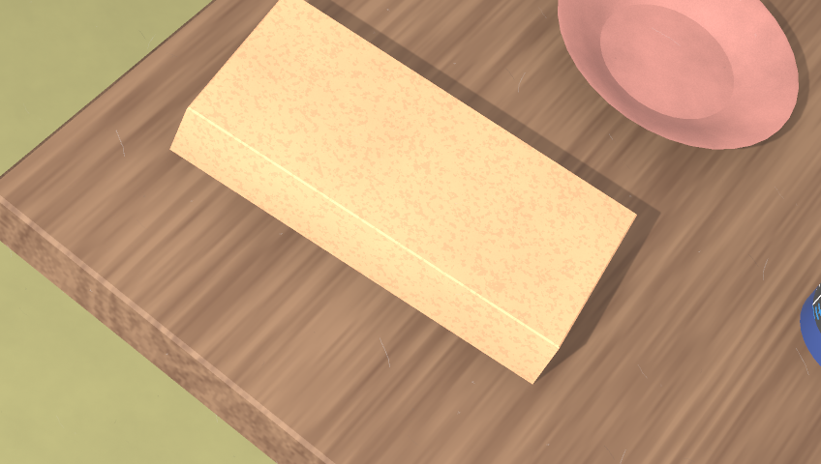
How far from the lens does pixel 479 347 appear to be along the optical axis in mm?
1074

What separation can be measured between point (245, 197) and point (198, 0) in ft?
4.129

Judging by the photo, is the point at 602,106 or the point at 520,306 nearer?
the point at 520,306

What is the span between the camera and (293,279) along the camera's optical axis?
106.2cm

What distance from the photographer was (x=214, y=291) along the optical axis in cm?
104.2

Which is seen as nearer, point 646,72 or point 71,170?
point 71,170

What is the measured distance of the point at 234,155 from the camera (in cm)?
106.2

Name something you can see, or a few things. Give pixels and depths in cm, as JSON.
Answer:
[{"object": "plate", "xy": [686, 66], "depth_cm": 124.2}]

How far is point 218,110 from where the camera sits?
1061mm

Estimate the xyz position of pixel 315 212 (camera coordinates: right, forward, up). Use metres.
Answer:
(-0.047, 1.063, 0.010)

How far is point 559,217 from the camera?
109.7 centimetres

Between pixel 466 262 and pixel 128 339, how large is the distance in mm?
170

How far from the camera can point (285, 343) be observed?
1.038m

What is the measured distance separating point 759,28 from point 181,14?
1.125 meters

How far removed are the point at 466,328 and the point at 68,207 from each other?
205 millimetres

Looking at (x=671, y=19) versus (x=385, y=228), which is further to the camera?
(x=671, y=19)

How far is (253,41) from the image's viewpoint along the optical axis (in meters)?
1.095

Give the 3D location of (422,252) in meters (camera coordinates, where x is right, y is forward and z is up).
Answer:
(0.006, 1.053, -0.010)
